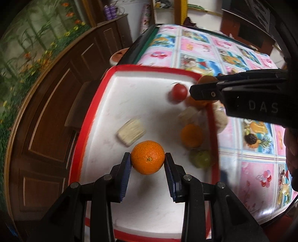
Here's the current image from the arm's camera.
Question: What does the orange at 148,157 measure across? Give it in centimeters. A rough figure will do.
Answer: about 3 centimetres

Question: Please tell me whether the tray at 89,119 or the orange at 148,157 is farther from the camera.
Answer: the tray

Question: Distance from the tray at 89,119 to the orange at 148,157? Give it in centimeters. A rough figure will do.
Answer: about 12 centimetres

